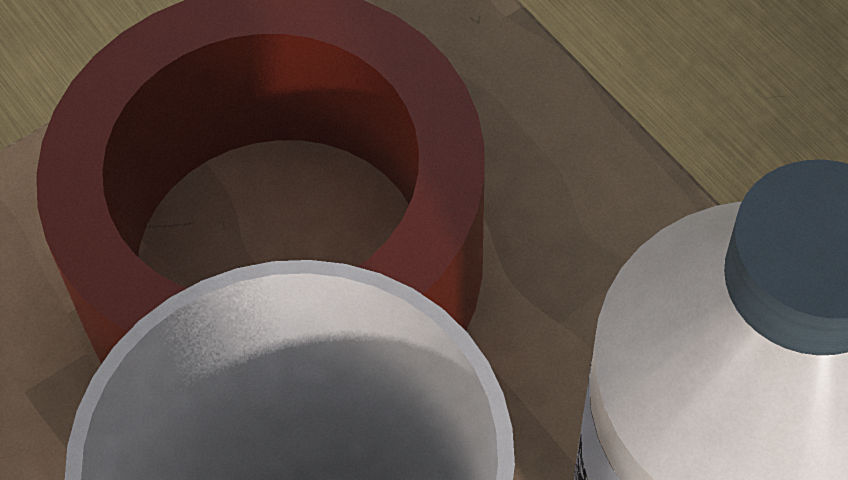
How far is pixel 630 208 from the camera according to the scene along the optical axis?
44.3 cm

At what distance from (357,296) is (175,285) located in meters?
0.073

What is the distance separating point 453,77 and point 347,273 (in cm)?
10.3

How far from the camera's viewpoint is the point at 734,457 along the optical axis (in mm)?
286

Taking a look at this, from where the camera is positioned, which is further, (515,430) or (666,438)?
(515,430)

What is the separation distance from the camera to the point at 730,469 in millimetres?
287

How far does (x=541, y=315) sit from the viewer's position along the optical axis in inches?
16.83

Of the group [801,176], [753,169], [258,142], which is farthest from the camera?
[753,169]

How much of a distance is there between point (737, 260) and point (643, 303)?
36mm

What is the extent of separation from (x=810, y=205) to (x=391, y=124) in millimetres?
170

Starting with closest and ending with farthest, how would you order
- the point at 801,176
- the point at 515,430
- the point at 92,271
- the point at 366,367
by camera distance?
the point at 801,176, the point at 366,367, the point at 92,271, the point at 515,430

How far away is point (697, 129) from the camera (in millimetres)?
1208

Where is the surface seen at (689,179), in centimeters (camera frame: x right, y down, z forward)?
(7.2, -1.6, 44.7)

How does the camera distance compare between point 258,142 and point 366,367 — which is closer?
point 366,367

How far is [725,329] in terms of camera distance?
28.2cm

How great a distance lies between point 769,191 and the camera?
0.894ft

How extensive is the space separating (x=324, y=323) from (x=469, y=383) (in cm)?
3.6

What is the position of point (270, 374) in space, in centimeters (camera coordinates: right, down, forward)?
(-3.2, 2.8, 34.5)

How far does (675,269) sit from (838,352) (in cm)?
3.8

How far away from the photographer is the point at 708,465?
0.288 metres

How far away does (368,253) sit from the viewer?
43.8cm

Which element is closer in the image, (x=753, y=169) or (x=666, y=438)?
(x=666, y=438)

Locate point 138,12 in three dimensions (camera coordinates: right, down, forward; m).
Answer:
(-0.220, -0.175, 1.274)
